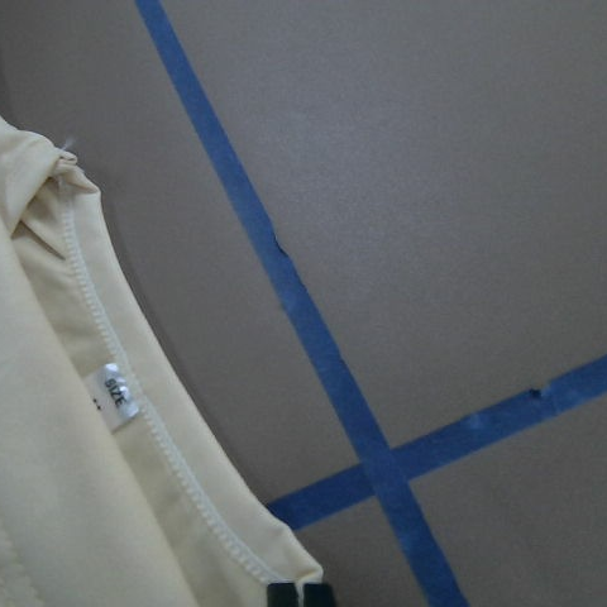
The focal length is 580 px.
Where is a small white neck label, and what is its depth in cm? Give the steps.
Pixel: (111, 397)
Endpoints: (97, 370), (126, 421)
Span in pixels = sqrt((126 - 97)^2 + (421 - 370)^2) = 59 px
True span ≈ 2.0 cm
Distance from the camera = focal length * true span / span in pixels = 580 * 2.0 / 59 = 19.7 cm
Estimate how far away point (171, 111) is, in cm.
23.5
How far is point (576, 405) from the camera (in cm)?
17.4
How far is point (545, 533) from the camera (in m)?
0.161
